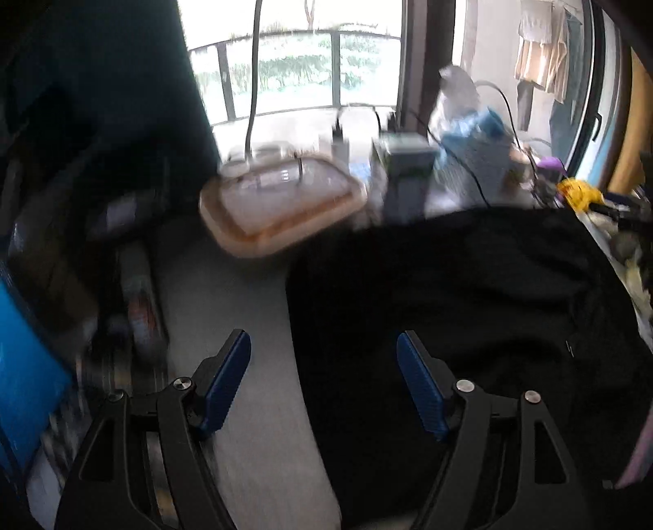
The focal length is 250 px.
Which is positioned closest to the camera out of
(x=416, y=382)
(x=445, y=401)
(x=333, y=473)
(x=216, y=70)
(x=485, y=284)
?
(x=445, y=401)

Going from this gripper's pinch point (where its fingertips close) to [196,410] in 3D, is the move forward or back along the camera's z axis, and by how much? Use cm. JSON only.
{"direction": "back", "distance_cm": 6.6}

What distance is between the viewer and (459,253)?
228 millimetres

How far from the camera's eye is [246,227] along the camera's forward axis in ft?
0.620

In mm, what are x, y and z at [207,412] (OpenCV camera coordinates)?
(-37, 45, 64)

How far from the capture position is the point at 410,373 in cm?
9.3

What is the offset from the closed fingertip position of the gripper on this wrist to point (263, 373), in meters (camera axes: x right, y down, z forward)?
(-0.044, 0.041, 0.040)

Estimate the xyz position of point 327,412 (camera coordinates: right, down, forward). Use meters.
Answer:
(0.003, 0.095, 0.148)

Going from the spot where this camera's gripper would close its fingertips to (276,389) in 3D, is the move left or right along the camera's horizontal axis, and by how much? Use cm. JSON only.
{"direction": "left", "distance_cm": 3.3}

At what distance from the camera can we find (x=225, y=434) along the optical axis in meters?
0.137

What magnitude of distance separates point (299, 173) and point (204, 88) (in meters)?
1.720

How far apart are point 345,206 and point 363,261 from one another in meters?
0.050

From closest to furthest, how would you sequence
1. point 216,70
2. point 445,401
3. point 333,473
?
point 445,401 → point 333,473 → point 216,70

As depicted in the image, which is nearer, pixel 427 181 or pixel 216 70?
pixel 427 181

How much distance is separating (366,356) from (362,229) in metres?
0.121

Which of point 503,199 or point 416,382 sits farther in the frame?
point 503,199

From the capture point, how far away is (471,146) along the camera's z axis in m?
0.244

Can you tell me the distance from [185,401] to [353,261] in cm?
17.5

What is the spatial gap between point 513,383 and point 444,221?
185 millimetres

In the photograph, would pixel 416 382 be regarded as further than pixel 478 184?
No

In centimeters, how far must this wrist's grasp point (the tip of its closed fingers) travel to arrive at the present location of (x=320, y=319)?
6.1

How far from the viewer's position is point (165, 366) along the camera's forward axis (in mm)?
161

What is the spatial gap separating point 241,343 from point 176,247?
206 mm

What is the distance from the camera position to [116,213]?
0.136 m

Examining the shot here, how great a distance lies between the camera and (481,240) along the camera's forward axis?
23.9cm

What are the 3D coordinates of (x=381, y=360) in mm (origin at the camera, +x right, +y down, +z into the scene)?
(42, 64, 168)

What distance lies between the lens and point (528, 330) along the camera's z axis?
16.6 cm
